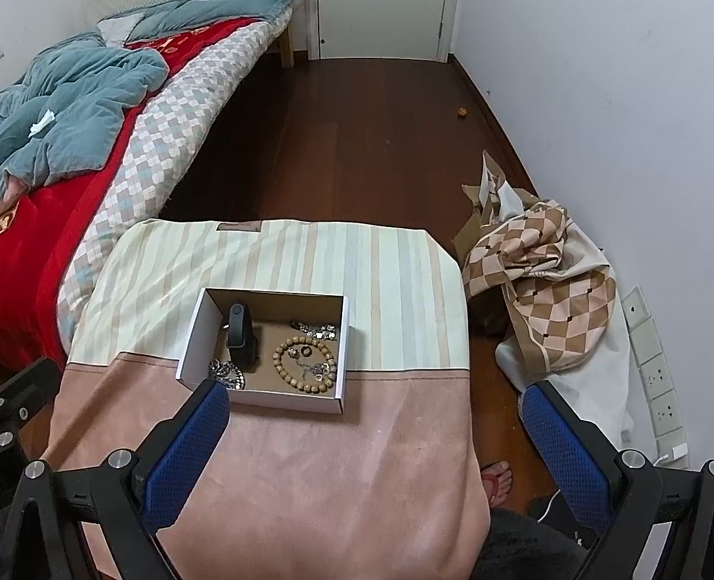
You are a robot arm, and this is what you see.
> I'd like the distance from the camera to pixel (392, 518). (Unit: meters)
Pixel (392, 518) sits about 0.323 meters away.
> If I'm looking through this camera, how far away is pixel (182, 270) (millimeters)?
I'd estimate 493 millimeters.
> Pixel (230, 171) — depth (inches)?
51.9 inches or so.
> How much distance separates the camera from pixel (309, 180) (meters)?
It's roughly 1.282 meters from the lens.
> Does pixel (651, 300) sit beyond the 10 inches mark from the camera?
Yes.
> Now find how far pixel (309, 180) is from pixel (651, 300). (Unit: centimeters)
Straight line: 117.5 centimeters.
